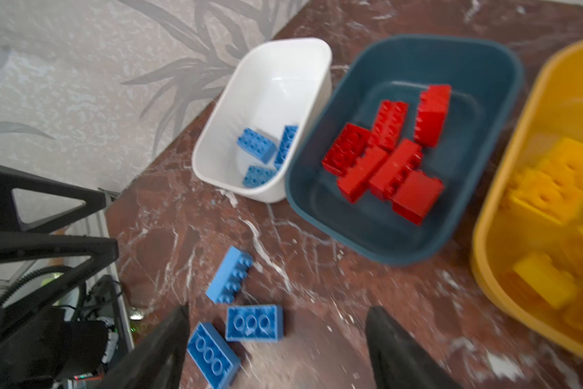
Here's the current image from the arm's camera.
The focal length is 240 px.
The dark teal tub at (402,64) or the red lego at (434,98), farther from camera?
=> The dark teal tub.
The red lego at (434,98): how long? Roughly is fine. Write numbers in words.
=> Sixty-five millimetres.
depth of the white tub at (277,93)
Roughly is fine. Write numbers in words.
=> Four hundred twenty-nine millimetres.
